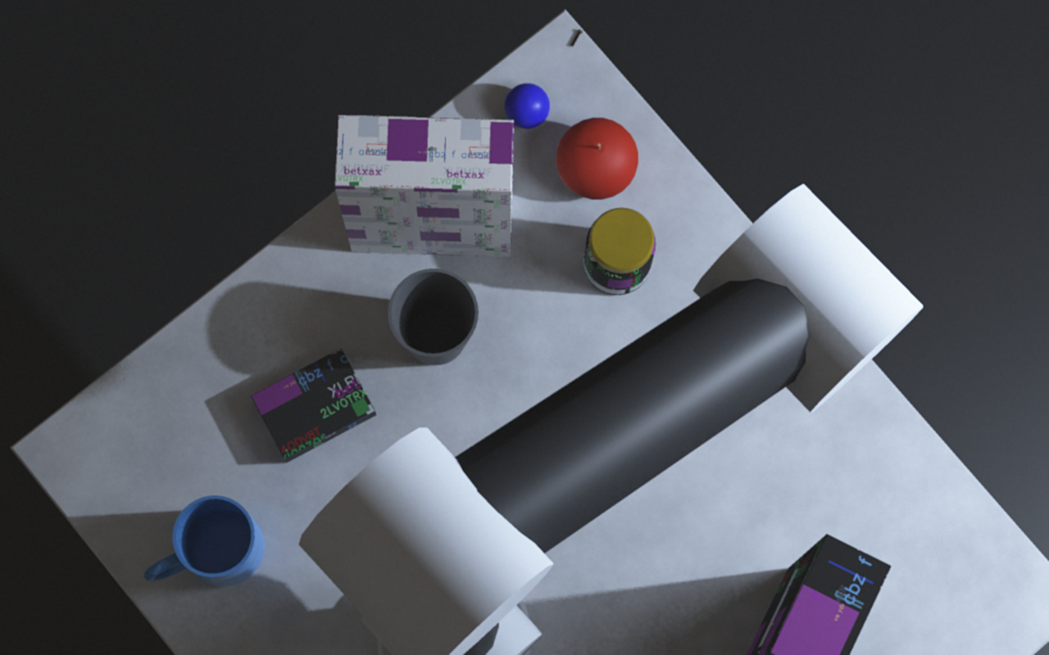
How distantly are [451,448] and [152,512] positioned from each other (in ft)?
0.913

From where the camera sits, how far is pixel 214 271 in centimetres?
297.5

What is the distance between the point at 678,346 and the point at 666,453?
69mm

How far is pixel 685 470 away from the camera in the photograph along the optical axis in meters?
2.172

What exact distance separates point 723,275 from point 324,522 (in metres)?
0.334

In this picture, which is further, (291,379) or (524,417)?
(291,379)

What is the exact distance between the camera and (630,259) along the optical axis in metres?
2.111

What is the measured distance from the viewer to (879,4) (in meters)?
3.055

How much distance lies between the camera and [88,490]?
7.095 feet

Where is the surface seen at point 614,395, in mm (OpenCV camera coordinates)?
(56, 42, 1477)

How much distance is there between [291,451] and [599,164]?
382mm

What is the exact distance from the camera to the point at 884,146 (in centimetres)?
301.6

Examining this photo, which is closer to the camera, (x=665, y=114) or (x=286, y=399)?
(x=286, y=399)

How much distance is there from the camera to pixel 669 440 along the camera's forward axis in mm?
1488

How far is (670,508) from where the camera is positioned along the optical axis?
216.4cm

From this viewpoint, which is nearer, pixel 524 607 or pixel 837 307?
pixel 837 307

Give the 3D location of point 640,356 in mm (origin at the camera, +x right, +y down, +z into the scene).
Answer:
(73, 18, 1501)
